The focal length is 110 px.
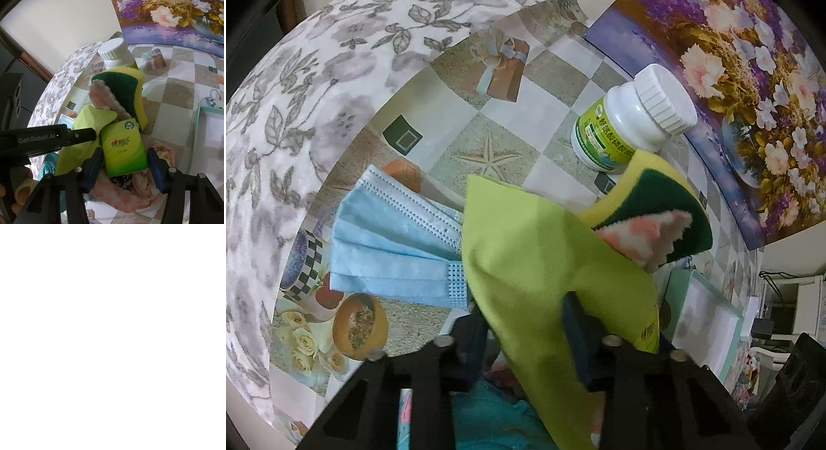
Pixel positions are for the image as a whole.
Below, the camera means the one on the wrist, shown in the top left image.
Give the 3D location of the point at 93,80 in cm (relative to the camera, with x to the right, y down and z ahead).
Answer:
(-2.4, -4.1, 13.3)

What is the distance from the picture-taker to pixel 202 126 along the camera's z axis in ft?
0.409

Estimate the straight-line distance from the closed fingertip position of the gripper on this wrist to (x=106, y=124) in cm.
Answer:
3.9

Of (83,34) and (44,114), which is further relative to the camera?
(83,34)

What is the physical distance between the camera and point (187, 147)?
127 millimetres

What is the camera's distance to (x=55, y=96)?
0.375 meters

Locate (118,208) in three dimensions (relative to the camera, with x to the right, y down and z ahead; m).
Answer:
(0.004, 0.107, 0.083)

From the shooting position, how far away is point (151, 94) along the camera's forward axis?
0.197 metres

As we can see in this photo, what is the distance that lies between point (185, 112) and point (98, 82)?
0.489 feet

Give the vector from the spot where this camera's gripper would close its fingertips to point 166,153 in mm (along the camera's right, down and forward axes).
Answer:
(61, 10, 2)

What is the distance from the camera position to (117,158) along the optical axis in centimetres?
10.4

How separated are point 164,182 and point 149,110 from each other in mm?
144

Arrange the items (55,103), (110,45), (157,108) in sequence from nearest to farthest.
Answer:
(110,45), (157,108), (55,103)

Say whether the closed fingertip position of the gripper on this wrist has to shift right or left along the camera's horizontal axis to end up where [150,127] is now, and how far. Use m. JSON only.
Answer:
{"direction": "right", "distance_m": 0.050}

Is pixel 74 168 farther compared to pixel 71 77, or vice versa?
pixel 71 77

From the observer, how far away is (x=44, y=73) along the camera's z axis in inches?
45.08

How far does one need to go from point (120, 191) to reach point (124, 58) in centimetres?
19.8

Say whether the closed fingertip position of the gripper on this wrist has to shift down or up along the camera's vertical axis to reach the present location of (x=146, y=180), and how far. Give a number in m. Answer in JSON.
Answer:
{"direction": "down", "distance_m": 0.038}

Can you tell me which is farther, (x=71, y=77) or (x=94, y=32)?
(x=94, y=32)

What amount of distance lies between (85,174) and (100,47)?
0.193 metres

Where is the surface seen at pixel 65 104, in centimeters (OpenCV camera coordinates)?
(-13.1, -2.2, 27.7)

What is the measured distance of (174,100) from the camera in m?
0.170

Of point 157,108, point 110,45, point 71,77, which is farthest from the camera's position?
point 71,77

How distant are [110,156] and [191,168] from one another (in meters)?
0.123

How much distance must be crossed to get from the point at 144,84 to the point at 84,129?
160mm

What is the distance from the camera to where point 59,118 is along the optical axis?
0.885 feet

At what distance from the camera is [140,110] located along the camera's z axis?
0.460 ft
